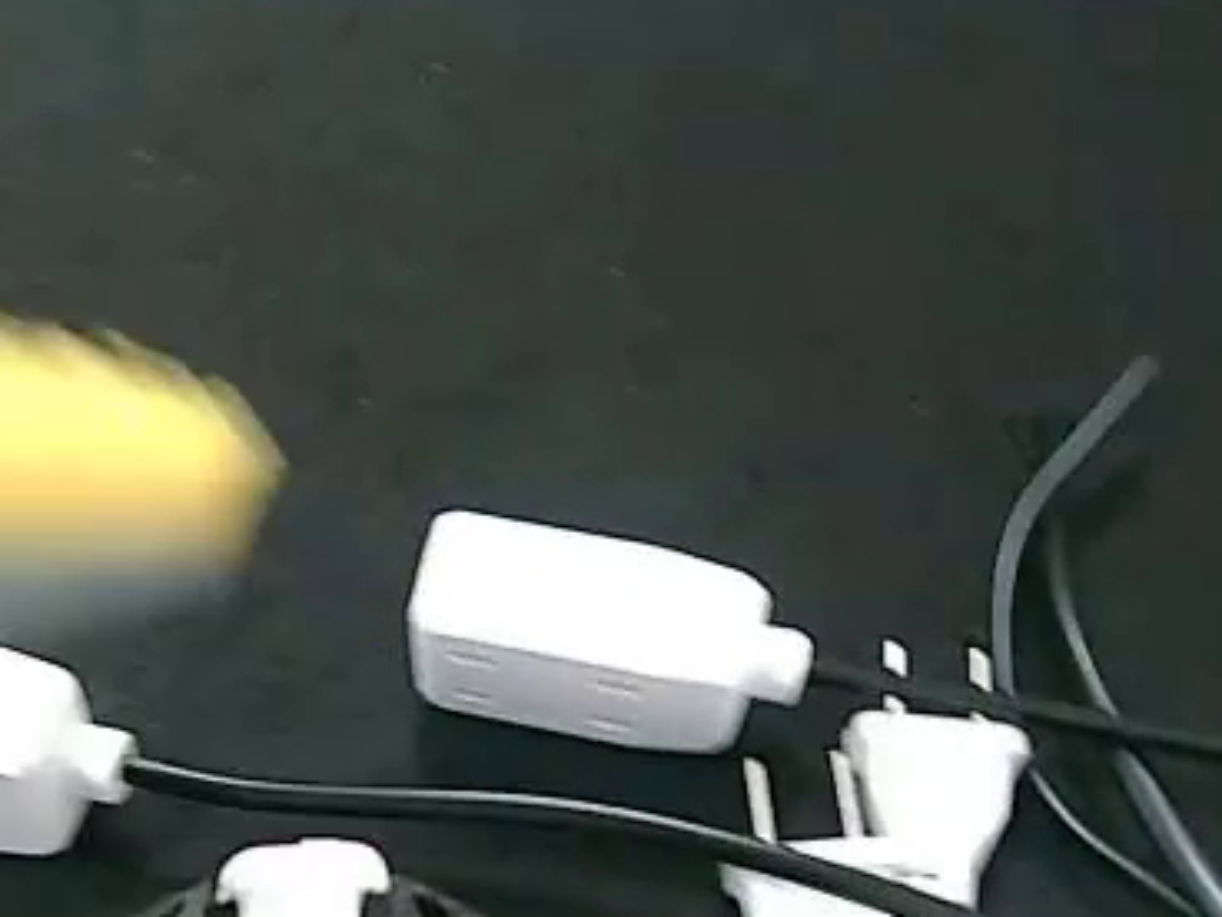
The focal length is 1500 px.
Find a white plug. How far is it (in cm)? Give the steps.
Position in the image: (622, 642)
Opposite edges: (410, 599), (803, 679)
Size in pixels = sqrt((803 - 410)^2 + (679 - 599)^2) = 401 px
Real size: about 5.7 cm
Depth = focal length * real size / size in pixels = 1500 * 5.7 / 401 = 21.3 cm
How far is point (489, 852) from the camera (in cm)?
22.1
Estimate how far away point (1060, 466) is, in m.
0.246
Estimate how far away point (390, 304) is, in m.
0.277
